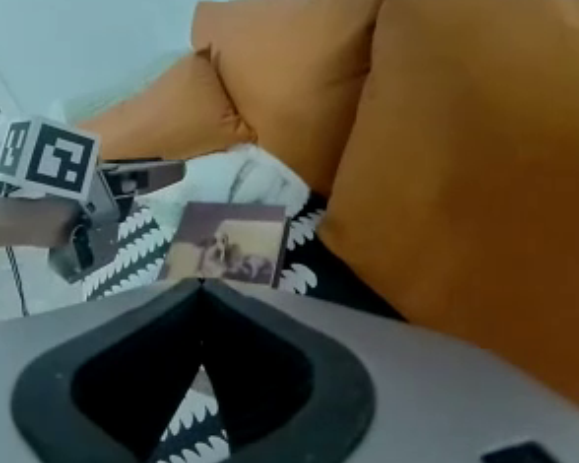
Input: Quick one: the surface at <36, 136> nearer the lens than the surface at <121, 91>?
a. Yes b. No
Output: a.
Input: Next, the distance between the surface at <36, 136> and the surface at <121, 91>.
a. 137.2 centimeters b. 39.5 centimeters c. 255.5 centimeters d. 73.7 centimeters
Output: b.
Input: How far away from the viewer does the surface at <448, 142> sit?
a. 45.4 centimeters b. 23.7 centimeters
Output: b.
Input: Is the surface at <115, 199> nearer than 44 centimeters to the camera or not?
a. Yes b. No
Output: a.
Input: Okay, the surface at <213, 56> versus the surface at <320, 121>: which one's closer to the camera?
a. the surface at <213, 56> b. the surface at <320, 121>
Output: b.
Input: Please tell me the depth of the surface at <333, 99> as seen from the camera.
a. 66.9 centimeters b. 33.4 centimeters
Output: b.
